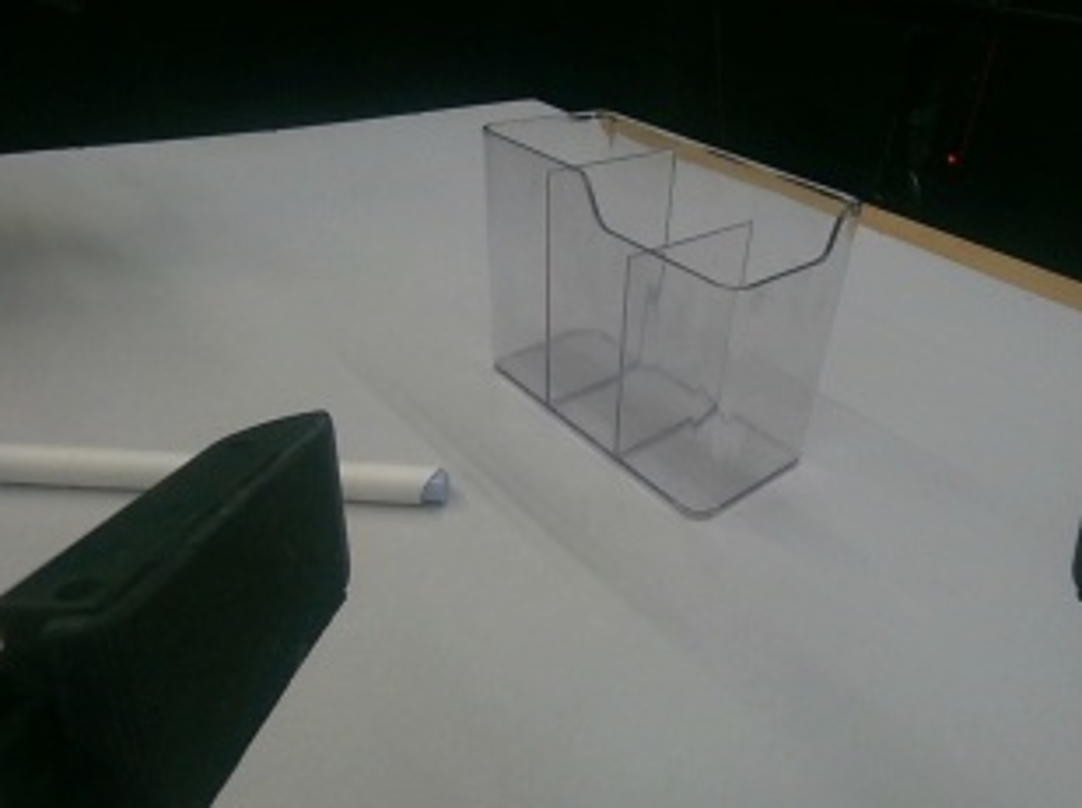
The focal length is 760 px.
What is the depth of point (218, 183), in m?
0.496
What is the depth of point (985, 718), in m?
0.201
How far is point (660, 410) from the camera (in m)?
0.253
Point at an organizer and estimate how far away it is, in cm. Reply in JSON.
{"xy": [656, 379], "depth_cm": 24.8}
